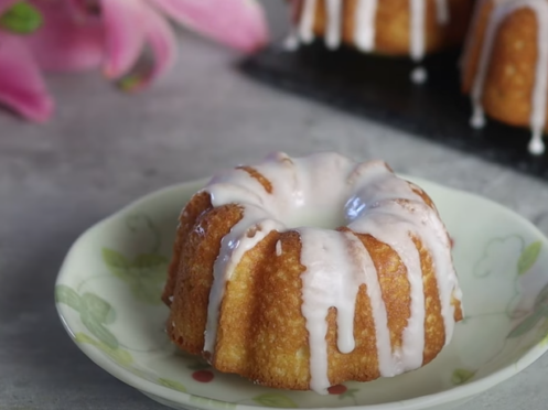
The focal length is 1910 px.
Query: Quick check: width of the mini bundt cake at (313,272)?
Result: Roughly 90 mm.
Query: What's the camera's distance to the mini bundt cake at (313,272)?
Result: Roughly 582 mm.
